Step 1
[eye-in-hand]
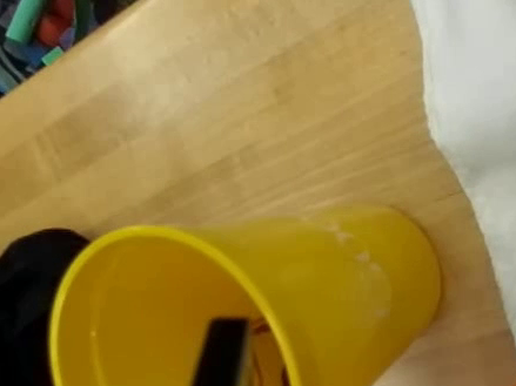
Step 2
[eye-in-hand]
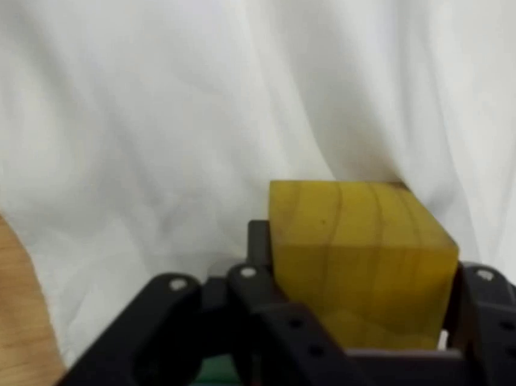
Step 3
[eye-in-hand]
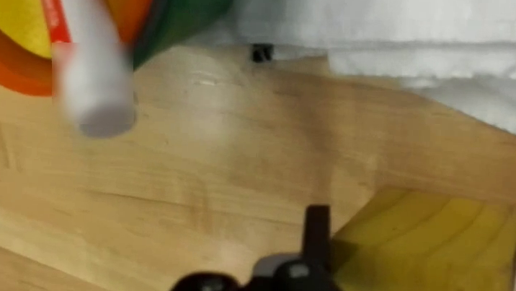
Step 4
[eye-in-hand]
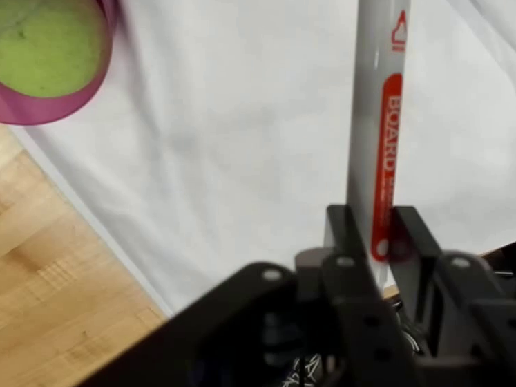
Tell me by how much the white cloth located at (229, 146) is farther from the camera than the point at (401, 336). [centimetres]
24.3 centimeters.
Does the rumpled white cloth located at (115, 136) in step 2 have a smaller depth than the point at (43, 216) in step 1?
Yes.
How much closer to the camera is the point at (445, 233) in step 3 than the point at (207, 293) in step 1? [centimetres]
14.1 centimeters.
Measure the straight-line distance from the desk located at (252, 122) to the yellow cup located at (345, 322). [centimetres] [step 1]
13.7 centimeters.
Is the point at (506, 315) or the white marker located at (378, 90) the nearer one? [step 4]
The point at (506, 315).
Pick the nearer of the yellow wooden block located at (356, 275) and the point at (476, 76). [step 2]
The yellow wooden block located at (356, 275).
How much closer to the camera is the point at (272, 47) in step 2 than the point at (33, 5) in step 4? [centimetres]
6.5 centimeters.
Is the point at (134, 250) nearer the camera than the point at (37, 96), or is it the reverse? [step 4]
The point at (37, 96).
